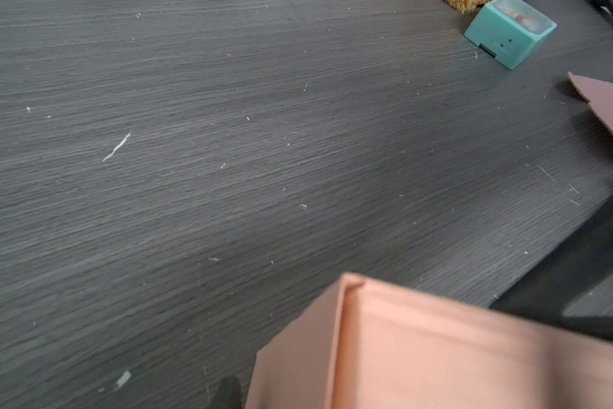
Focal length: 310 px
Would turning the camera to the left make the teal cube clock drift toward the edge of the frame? Yes.
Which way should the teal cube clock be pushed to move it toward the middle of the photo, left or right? Left.
